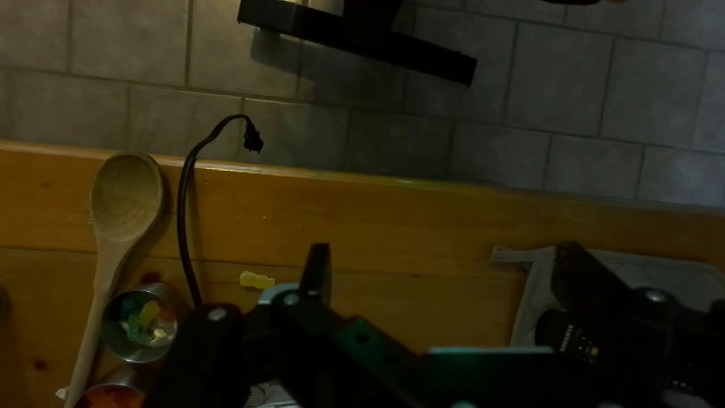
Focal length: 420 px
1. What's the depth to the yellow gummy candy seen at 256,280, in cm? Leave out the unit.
36
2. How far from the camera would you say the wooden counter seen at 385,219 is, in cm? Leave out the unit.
37
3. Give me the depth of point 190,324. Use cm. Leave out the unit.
10
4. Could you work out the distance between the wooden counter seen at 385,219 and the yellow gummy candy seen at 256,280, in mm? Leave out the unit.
124
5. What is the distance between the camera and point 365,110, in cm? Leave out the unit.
116
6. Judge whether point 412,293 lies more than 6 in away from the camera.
yep
